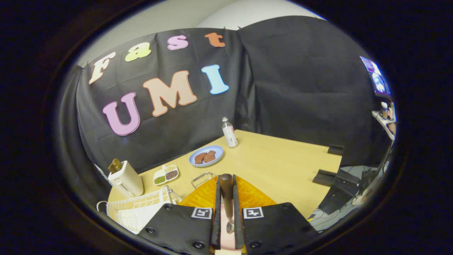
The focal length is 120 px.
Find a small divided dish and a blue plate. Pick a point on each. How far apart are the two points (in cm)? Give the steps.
Small divided dish: pixel (165, 174), depth ≈ 51.6 cm
Blue plate: pixel (214, 148), depth ≈ 72.2 cm
Offset in the image plane ≈ 28.7 cm
Depth offset = 72.2 - 51.6 = 20.6 cm
Straight-line distance = √(offset in the image plane² + depth offset²) = √(28.7² + 20.6²) = 35.3 cm
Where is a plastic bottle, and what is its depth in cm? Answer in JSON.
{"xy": [227, 126], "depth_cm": 66.4}
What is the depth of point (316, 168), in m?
0.306
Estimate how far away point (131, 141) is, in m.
0.623
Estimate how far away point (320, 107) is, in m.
0.692
